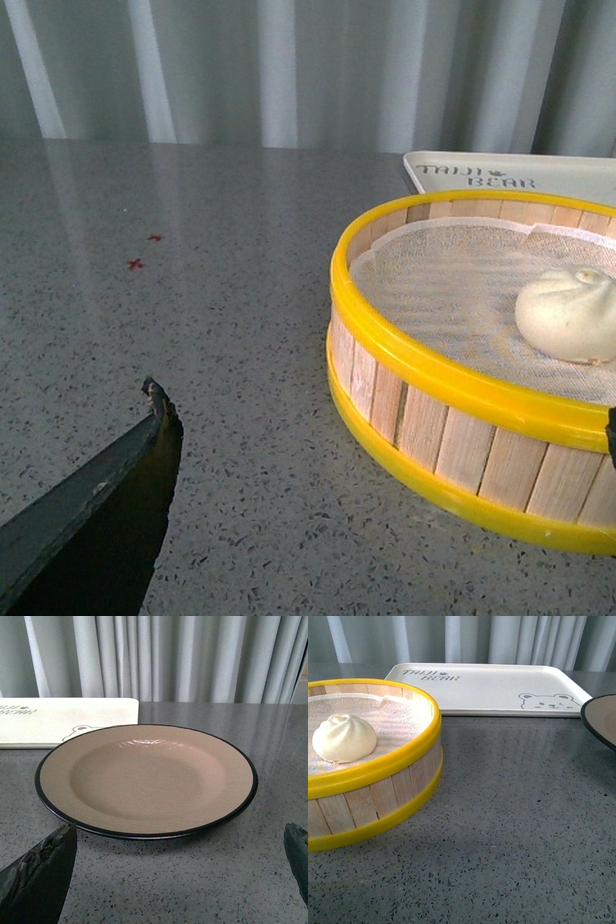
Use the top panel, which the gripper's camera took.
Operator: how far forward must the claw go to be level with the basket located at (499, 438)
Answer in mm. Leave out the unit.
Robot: 57
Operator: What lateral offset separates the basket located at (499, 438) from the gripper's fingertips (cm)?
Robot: right by 4.6
